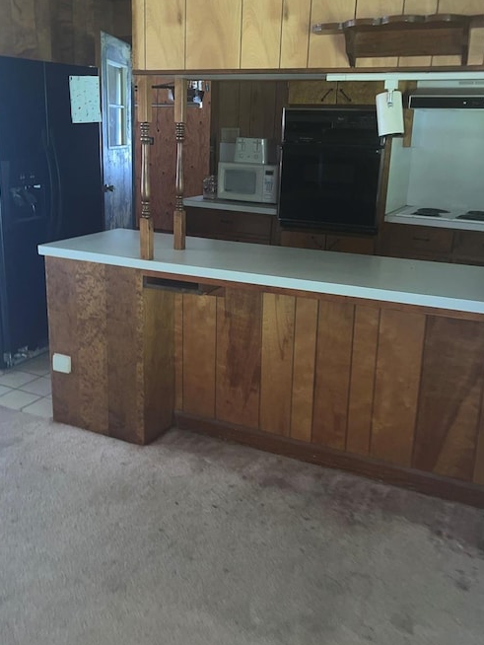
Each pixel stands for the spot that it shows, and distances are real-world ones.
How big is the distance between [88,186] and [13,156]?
682 mm

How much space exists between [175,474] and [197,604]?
72cm

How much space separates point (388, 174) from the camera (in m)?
4.07

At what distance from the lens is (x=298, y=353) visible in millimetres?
2637

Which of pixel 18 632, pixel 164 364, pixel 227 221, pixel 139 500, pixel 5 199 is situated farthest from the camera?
pixel 227 221

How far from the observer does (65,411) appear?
2.97 meters

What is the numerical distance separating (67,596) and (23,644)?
0.20m

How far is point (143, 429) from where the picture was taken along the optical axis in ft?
9.10

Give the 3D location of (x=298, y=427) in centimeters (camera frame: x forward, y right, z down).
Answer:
(271, 24, 45)

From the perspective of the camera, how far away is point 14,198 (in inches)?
136

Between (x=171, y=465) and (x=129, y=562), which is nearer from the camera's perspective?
(x=129, y=562)

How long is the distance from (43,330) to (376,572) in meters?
2.59

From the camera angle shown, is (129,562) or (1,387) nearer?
(129,562)

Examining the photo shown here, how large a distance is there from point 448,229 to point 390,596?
249cm

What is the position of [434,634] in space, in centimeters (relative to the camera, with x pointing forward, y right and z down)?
(183, 55, 89)

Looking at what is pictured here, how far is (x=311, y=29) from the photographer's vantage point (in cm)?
200

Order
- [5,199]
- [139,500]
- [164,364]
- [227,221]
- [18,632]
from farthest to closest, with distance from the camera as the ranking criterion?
[227,221] → [5,199] → [164,364] → [139,500] → [18,632]

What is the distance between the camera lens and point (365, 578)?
204cm

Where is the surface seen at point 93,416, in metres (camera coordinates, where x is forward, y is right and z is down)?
(2.90, -0.69, 0.44)

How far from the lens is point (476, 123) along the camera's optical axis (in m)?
4.12

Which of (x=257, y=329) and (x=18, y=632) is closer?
(x=18, y=632)

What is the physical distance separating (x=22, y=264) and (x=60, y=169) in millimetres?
645

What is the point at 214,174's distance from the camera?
514 cm
